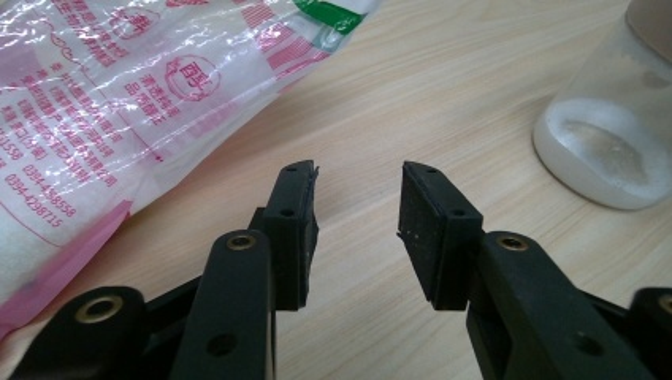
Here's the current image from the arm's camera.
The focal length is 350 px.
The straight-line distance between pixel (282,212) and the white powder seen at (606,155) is 18.2 cm.
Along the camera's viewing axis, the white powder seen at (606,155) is 17.7 cm out.
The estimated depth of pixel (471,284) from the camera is 7.9 cm.
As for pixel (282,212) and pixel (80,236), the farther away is pixel (80,236).
